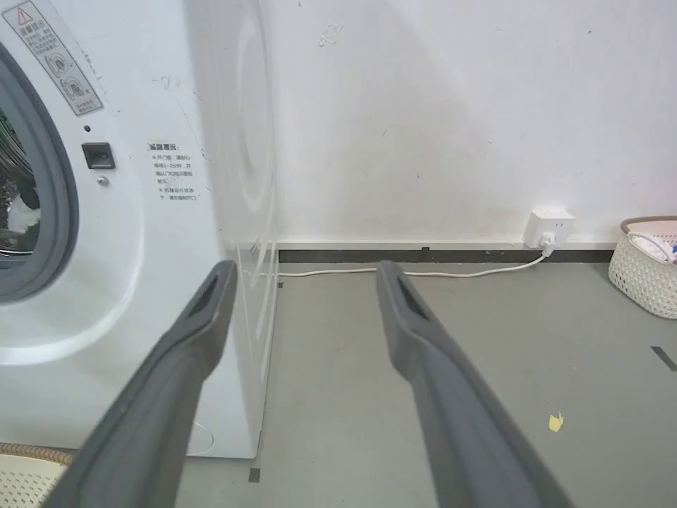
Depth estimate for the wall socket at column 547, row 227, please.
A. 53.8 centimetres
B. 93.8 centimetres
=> B. 93.8 centimetres
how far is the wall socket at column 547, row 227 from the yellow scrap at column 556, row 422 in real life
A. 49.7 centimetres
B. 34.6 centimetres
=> A. 49.7 centimetres
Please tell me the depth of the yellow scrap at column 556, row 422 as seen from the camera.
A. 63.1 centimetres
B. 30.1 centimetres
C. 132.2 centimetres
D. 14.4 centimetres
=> A. 63.1 centimetres
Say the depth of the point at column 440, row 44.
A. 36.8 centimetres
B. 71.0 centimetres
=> B. 71.0 centimetres
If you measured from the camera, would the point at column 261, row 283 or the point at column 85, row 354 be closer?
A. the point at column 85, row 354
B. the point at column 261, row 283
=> A. the point at column 85, row 354
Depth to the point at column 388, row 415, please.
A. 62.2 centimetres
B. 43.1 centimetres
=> A. 62.2 centimetres
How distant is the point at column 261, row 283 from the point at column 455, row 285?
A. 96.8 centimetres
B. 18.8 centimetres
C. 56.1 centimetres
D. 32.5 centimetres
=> C. 56.1 centimetres
